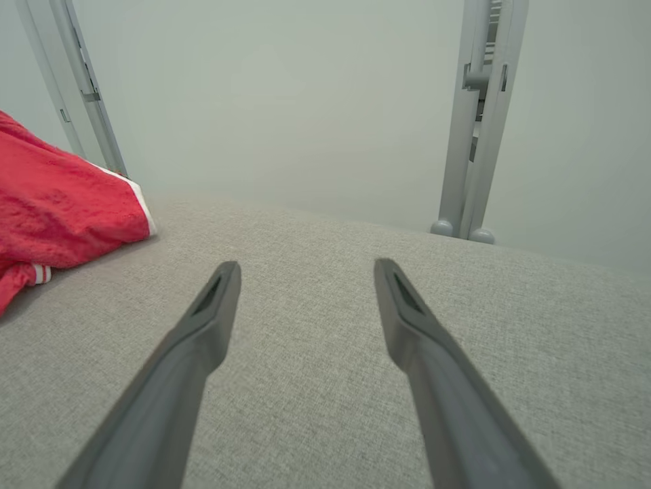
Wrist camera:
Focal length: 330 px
depth from camera for the garment @ 30,197
Use inches.
about 10.7 in

Can you tell if pixel 619,465 is closer to the camera than pixel 556,113? Return a boolean.
true

is pixel 334,19 more distant from the lens than pixel 249,290
Return a boolean.
true

Tell me the distance between pixel 601,32 and the garment @ 30,197. Use inches.
about 26.5 in

When you look at this picture and think about how far things are from the camera, which would you say is nearer, pixel 601,32 or pixel 350,97?
pixel 601,32

